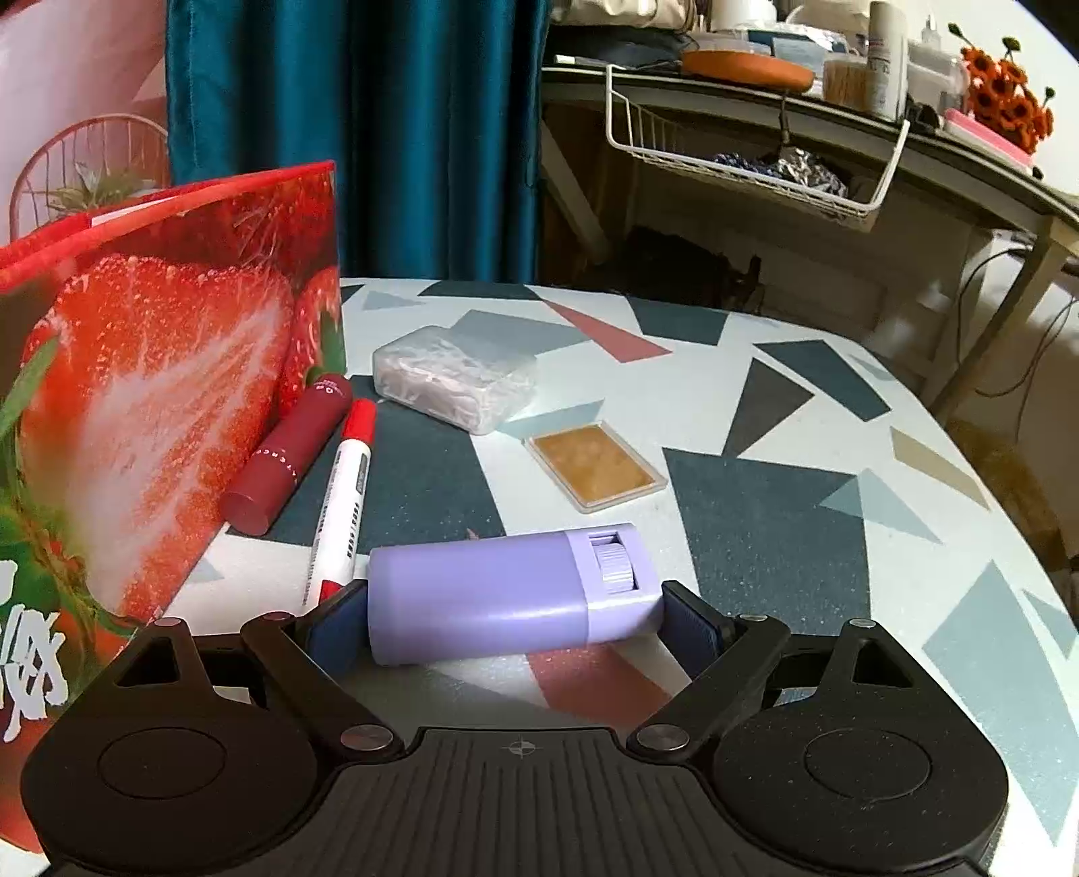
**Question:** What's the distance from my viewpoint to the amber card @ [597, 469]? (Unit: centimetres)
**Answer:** Its depth is about 23.6 cm.

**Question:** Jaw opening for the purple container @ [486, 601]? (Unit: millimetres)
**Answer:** That'd be about 32 mm.

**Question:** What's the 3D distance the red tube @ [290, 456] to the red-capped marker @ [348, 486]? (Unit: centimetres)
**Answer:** They're about 3.4 cm apart.

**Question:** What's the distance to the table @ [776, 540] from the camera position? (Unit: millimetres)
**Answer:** The table @ [776, 540] sits about 203 mm away.

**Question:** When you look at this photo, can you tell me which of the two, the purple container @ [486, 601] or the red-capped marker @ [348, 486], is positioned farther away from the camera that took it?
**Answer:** That's the red-capped marker.

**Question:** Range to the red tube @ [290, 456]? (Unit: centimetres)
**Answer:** I'd estimate 20.2 cm.

